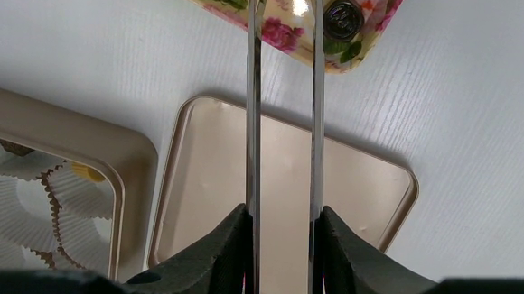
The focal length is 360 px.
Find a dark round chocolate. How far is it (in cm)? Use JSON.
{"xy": [341, 15], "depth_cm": 21.0}
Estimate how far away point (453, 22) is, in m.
0.220
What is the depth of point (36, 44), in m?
0.248
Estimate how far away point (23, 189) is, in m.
0.299
